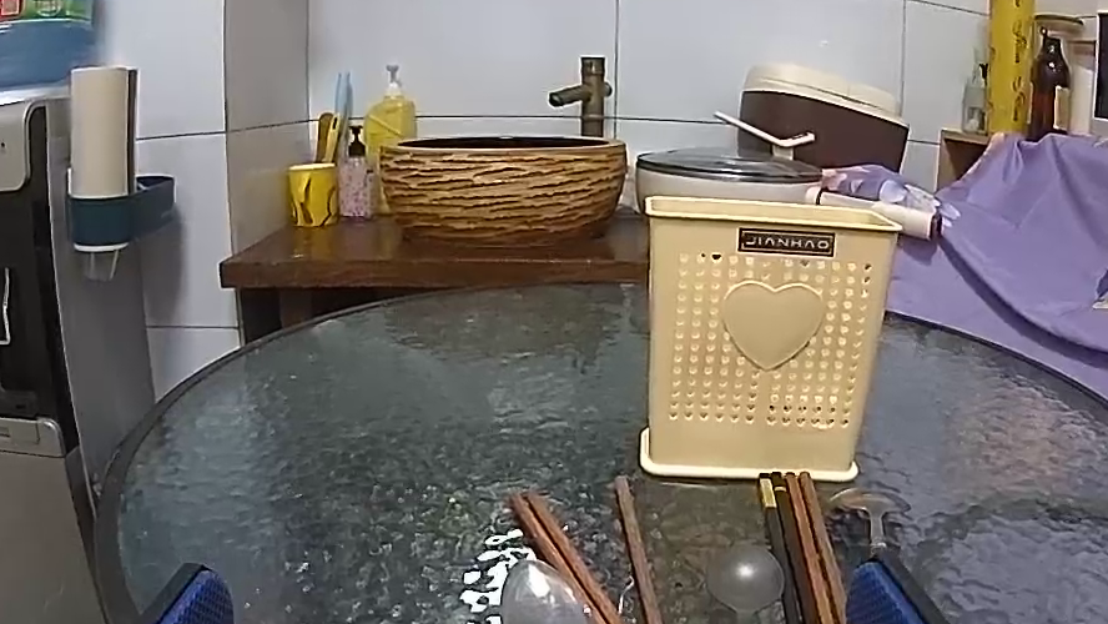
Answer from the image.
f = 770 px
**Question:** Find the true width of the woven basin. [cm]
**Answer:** 14.7 centimetres

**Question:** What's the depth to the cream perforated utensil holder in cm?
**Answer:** 40.3 centimetres

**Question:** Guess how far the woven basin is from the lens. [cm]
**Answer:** 103.4 centimetres

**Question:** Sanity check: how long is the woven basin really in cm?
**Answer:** 34.7 centimetres

